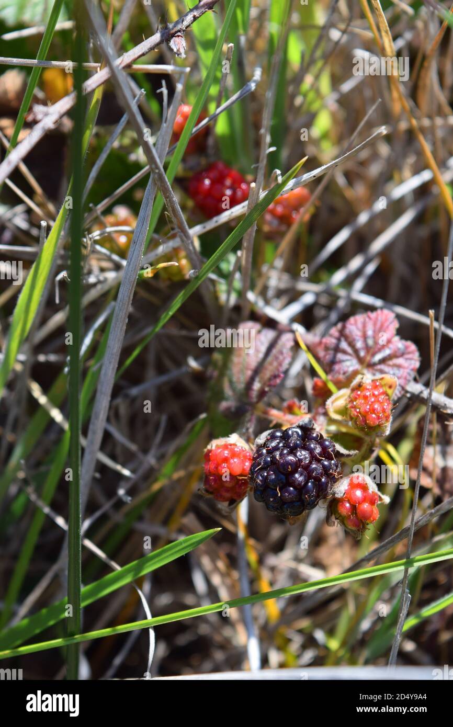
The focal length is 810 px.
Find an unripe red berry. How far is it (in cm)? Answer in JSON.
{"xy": [227, 469], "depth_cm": 14.7}
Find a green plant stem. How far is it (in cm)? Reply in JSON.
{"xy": [77, 355], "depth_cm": 12.8}
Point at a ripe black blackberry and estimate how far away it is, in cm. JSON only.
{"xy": [294, 469], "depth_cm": 14.0}
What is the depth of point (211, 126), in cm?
19.0
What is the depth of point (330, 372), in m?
0.17
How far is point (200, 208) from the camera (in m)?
0.18
